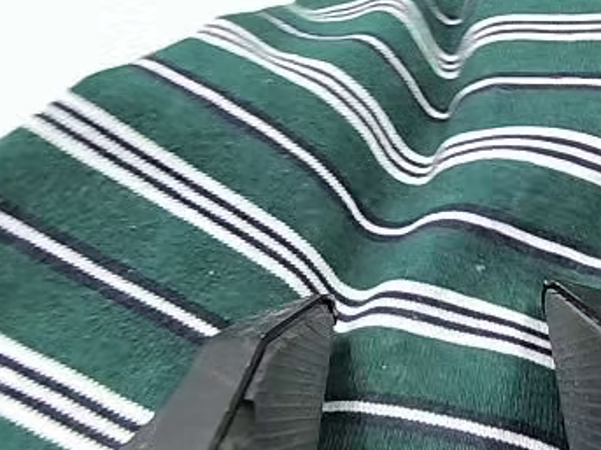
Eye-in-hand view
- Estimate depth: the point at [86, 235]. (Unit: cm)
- It's 11.2 cm away.
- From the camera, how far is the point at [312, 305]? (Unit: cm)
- Maybe 8.8 cm.
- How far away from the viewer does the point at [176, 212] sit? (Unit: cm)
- 12.0 cm from the camera.
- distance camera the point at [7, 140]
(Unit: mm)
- Roughly 124 mm.
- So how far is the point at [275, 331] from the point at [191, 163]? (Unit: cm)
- About 6.2 cm, straight-line.
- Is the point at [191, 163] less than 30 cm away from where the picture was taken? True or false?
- True.
